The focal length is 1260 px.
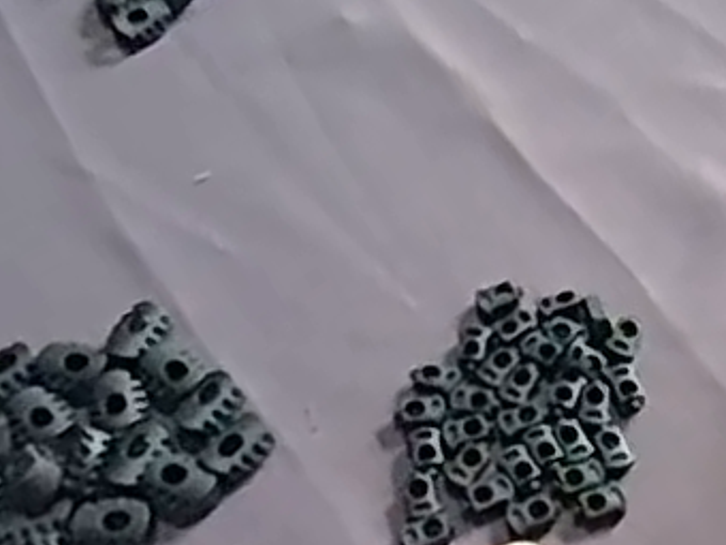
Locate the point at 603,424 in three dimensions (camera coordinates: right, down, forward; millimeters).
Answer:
(73, 47, 380)

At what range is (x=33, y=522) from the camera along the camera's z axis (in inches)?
15.33

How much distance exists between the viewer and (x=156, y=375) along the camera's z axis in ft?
1.363

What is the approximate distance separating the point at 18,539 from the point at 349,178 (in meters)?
0.162

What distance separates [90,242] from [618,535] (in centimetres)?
21.1

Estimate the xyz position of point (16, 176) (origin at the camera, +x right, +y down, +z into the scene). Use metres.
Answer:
(-0.118, -0.033, 0.485)

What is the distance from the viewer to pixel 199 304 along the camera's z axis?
0.438 m

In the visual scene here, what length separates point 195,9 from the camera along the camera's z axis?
1.729ft

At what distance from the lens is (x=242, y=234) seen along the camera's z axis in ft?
1.492

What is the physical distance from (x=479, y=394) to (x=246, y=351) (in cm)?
7.8

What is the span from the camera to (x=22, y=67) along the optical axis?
521 mm

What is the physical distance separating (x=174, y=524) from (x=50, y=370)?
0.070 m

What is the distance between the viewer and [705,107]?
46.0cm

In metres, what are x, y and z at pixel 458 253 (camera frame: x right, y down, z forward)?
(0.033, -0.006, 0.433)

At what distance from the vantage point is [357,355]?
417 millimetres

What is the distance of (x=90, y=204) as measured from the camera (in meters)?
0.472
